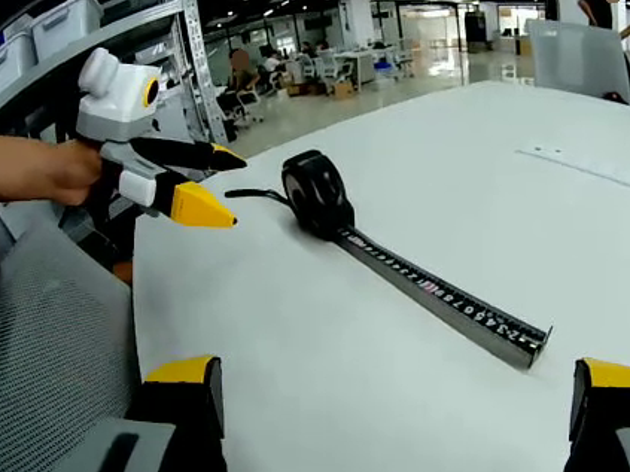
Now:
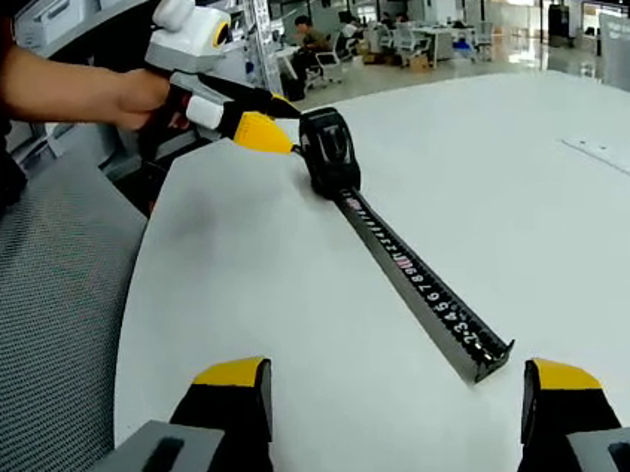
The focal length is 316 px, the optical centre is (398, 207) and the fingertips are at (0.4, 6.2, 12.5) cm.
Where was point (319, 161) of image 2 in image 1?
[314, 205]
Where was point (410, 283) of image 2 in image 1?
[444, 304]
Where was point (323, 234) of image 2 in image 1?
[337, 275]
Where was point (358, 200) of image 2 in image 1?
[358, 237]
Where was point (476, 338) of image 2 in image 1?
[518, 334]
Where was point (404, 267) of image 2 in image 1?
[432, 291]
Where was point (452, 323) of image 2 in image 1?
[494, 328]
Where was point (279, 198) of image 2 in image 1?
[275, 248]
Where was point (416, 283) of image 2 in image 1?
[450, 302]
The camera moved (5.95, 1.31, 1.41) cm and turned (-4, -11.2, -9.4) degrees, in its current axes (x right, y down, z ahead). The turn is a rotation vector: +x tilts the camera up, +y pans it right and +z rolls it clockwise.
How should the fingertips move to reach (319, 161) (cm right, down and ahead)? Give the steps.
Same point in image 1: (314, 205)
Lens distortion: small
Without the rotation = (314, 205) rotated by (4, 11.2, 9.4) degrees = (380, 175)
Shift in x = 380 - 319 = 61 px
Pixels from centre = 380 - 398 = -18 px
Depth = (focal length * move right - pixels from centre * move ahead) / shift = (316 * 5.95 - (-18) * 1.41) / 61 = (1880.2 - (-25.38)) / 61 = 1905.58 / 61 = 31.2 cm
Right of the camera: about -8.1 cm
Down from the camera: about -4.7 cm
Offset = (right, down, depth) - fingertips = (-8.1, -4.7, 31.2) - (0.4, 6.2, 12.5) = (-8.5, -10.9, 18.7) cm
Between the fingers? no
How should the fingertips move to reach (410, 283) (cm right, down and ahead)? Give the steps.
Same point in image 1: (444, 304)
Lens distortion: small
Without the rotation = (444, 304) rotated by (4, 11.2, 9.4) degrees = (492, 295)
Shift in x = 492 - 410 = 82 px
Pixels from centre = 492 - 398 = 94 px
Depth = (focal length * move right - pixels from centre * move ahead) / shift = (316 * 5.95 - 94 * 1.41) / 82 = (1880.2 - 132.54) / 82 = 1747.66 / 82 = 21.3 cm
Right of the camera: about 0.8 cm
Down from the camera: about 5.3 cm
Offset = (right, down, depth) - fingertips = (0.8, 5.3, 21.3) - (0.4, 6.2, 12.5) = (0.4, -0.9, 8.8) cm
Between the fingers? no
